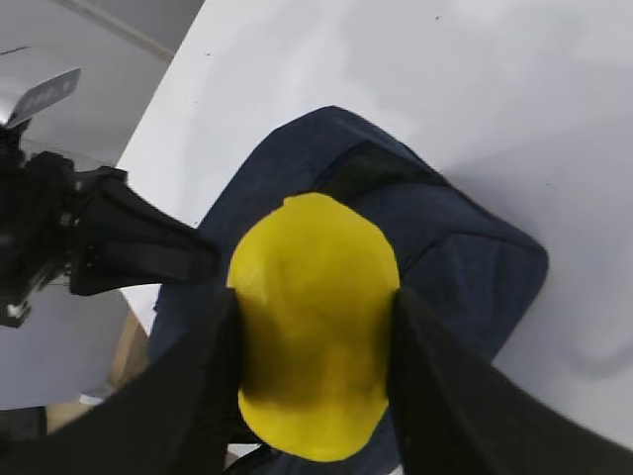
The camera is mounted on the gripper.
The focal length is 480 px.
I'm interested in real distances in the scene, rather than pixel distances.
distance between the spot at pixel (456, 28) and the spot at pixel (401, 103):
7.9 cm
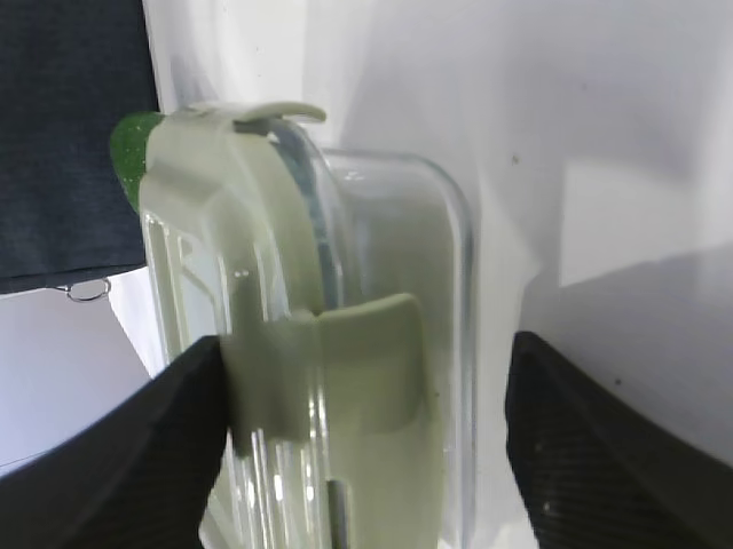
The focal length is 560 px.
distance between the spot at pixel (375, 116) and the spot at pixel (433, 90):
2.7 cm
